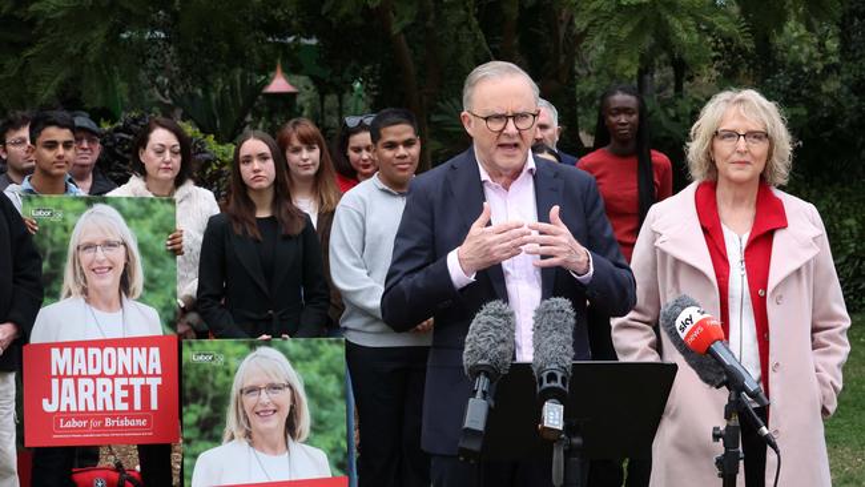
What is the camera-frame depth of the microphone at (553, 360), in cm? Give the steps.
Edge pixels: (556, 296), (551, 440)
Actual size parallel to the image plane ≈ 39.1 cm
Apparent size = √((556 - 551)² + (440 - 296)²) = 144 px
Focal length ≈ 1470 px
Distance = focal length × actual size / apparent size = 1470 × 39.1 / 144 = 399.1 cm
